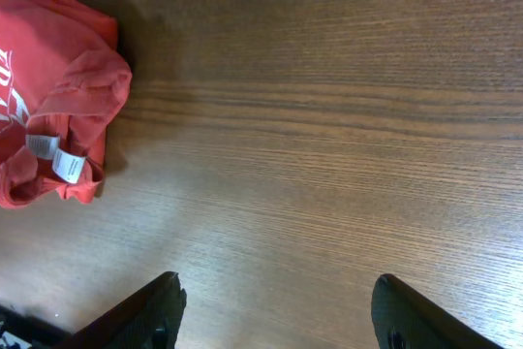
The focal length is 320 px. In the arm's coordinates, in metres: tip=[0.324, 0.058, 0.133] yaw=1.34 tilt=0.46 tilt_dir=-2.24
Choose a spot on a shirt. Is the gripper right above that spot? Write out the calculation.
Shirt: pixel (28, 107)
Spot straight below the gripper: (360, 179)
Error right in the picture ~ -0.291 m
Error up in the picture ~ 0.046 m
Picture right, in the arm's axes = (cos(yaw), sin(yaw)) = (cos(1.34), sin(1.34)) = (0.229, 0.973)
Picture up, in the arm's axes = (-sin(yaw), cos(yaw)) = (-0.973, 0.229)
Move = error right * picture right + error up * picture up = -0.291 * (0.229, 0.973) + 0.046 * (-0.973, 0.229) = (-0.111, -0.273) m
New position = tip + move = (0.324, 0.058) + (-0.111, -0.273) = (0.213, -0.215) m
Distance to move = sqrt((-0.111)**2 + (-0.273)**2) = 0.295 m
Lined up (within 0.02 m)? 0.295 >= 0.02, so no
